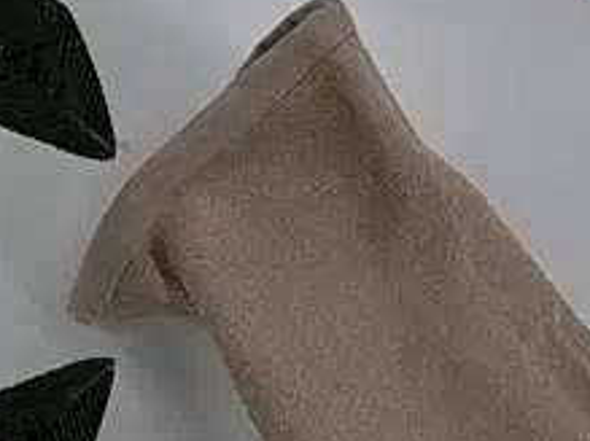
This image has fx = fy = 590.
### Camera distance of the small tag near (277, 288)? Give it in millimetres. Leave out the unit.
no small tag in this image

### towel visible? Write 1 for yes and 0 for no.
1

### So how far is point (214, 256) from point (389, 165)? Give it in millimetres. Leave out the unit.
93

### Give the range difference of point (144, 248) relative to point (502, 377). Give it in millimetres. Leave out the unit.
-49

